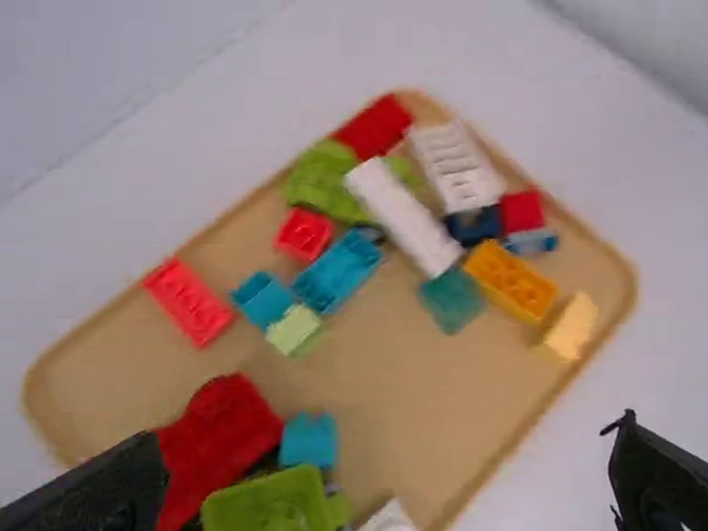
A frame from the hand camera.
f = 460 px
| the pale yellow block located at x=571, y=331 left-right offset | 0.124m right. |
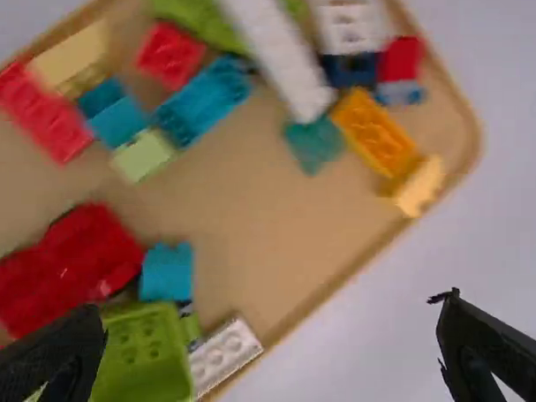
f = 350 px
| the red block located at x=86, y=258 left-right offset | 0.118m left. |
